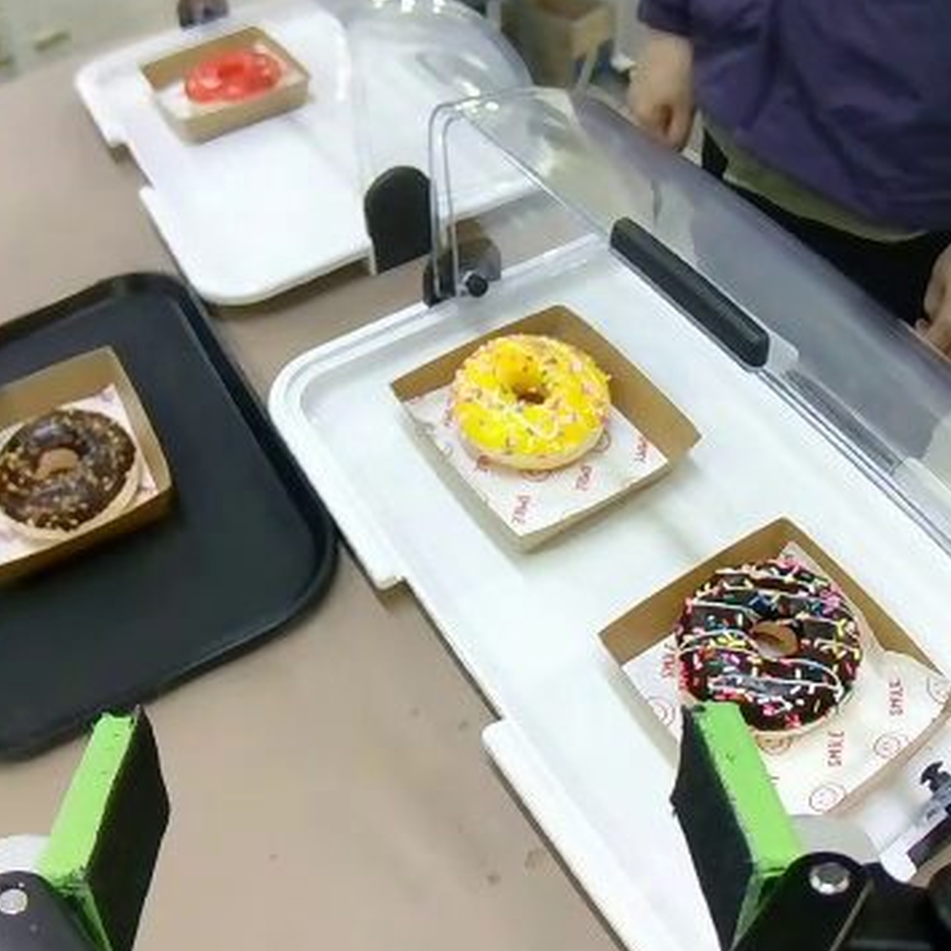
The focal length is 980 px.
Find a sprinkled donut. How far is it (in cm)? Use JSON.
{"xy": [767, 633], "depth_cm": 45.7}
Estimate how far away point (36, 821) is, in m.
0.458
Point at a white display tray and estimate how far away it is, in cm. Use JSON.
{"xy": [255, 210], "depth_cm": 76.5}
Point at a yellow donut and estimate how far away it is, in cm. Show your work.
Location: (529, 392)
Edge pixels: (454, 401), (609, 401)
Size in pixels = 609 - 454 = 155 px
Actual size ≈ 9.1 cm
Distance from the camera = focal length × actual size / size in pixels = 980 × 9.1 / 155 = 57.5 cm
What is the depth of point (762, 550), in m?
0.495
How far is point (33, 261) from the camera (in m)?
0.748
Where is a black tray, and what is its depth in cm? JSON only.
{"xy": [17, 660], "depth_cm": 53.1}
